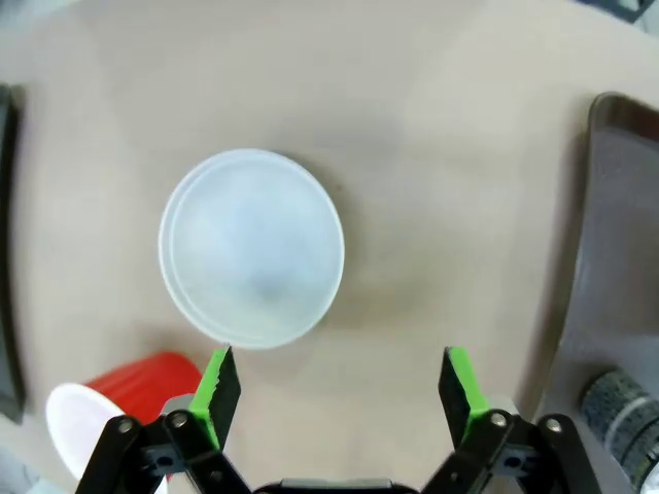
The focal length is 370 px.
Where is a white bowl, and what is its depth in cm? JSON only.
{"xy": [250, 242], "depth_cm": 25.2}
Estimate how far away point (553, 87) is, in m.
0.214
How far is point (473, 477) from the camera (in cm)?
7.1
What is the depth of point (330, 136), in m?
0.241
